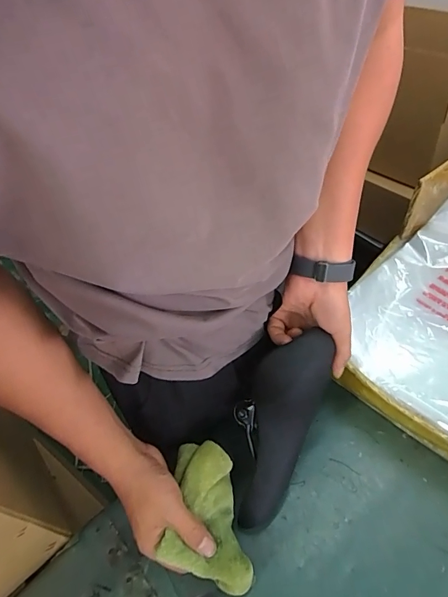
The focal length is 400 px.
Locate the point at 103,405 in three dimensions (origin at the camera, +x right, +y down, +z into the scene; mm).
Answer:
(-135, 119, 463)

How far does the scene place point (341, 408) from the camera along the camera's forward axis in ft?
1.992

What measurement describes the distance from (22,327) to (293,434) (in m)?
0.315

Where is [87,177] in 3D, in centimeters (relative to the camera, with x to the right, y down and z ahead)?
(-6.6, -6.0, 19.4)

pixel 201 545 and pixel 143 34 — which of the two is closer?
pixel 143 34

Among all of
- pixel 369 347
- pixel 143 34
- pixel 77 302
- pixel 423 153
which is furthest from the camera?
pixel 423 153

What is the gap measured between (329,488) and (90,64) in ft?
1.865

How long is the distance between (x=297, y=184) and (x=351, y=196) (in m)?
0.134

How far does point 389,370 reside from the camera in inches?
22.19

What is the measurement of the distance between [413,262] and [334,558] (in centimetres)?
46.7

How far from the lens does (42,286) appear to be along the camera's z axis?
1.235 feet

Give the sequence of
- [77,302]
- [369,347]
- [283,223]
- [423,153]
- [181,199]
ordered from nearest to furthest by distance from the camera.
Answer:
[181,199], [283,223], [77,302], [369,347], [423,153]

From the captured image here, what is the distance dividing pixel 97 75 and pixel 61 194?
60mm

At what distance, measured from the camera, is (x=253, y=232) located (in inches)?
12.36

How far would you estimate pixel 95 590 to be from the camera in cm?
51.9

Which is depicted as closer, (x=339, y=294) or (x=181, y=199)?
(x=181, y=199)

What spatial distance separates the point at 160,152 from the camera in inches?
8.60

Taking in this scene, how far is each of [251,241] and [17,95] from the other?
200 mm

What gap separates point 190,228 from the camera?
0.932ft

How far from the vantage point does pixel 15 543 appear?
49.1 centimetres

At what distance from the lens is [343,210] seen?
1.333ft

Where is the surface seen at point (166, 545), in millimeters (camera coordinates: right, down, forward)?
(-60, 264, 447)
